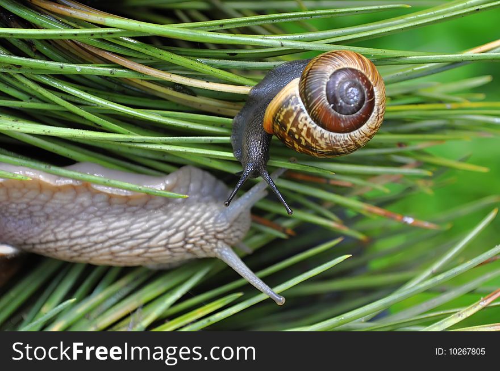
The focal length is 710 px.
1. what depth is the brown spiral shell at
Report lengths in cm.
That's 12.3 cm.
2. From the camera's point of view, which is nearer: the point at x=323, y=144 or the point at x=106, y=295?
The closer one is the point at x=323, y=144.
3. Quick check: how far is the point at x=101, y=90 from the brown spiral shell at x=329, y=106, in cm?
I'd say 4.4 cm.
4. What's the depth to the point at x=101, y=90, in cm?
It's about 13.6 cm away.
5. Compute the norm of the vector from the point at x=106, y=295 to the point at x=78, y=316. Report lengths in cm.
About 0.7 cm, straight-line.
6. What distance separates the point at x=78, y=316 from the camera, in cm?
It's roughly 14.2 cm from the lens.
